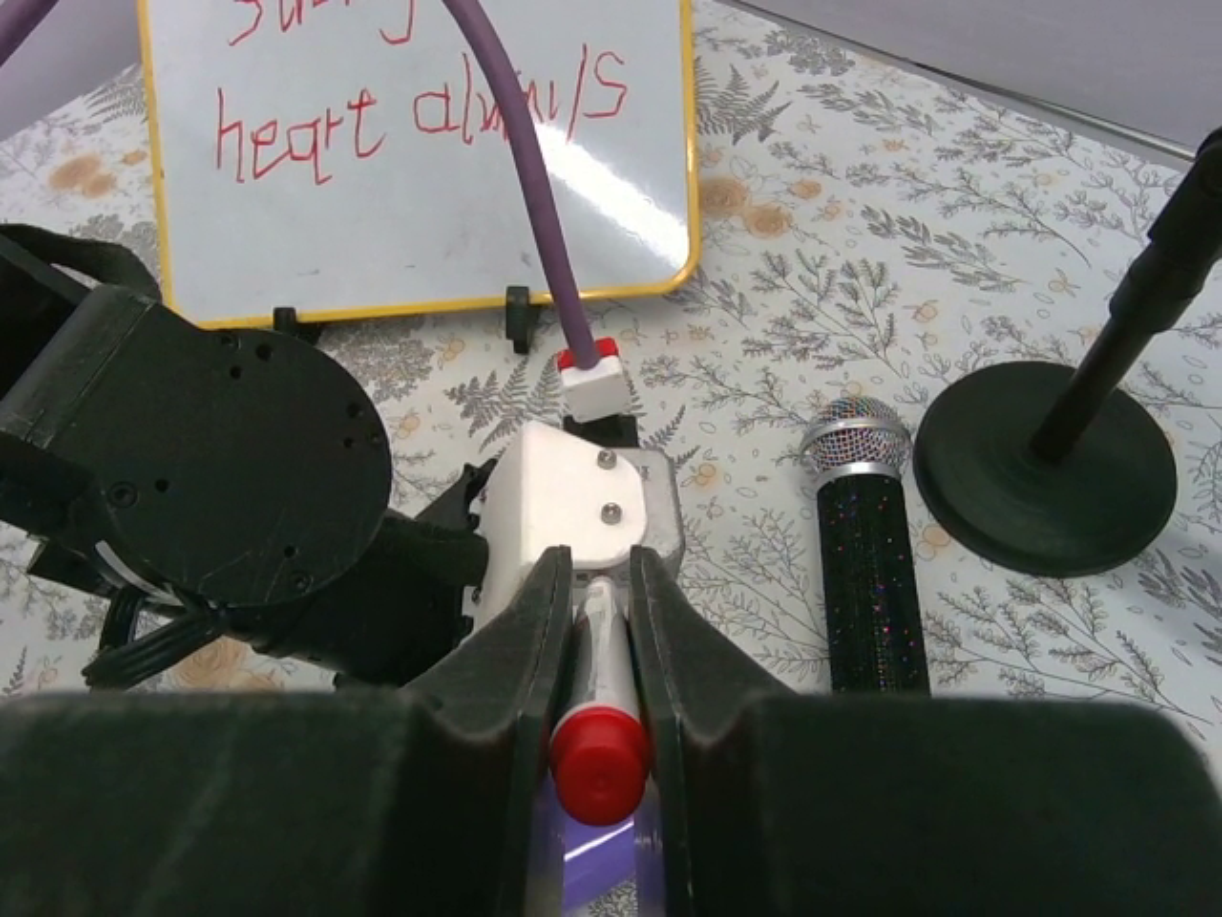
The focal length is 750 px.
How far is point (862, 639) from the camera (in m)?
0.304
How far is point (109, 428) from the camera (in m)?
0.132
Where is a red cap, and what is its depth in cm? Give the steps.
Location: (600, 746)
Endpoints: (599, 707), (599, 824)
Size in pixels = 824 − 707 = 117 px
Real size ≈ 1.1 cm
Distance from the camera = focal length × real size ÷ size in pixels = 750 × 1.1 ÷ 117 = 7.1 cm
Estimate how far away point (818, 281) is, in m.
0.450
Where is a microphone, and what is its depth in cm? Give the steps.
Location: (860, 444)
Endpoints: (822, 551), (909, 544)
Size in pixels = √((909 − 822)² + (551 − 544)²) = 87 px
Real size ≈ 3.7 cm
Distance from the camera = focal length × real size ÷ size in pixels = 750 × 3.7 ÷ 87 = 31.9 cm
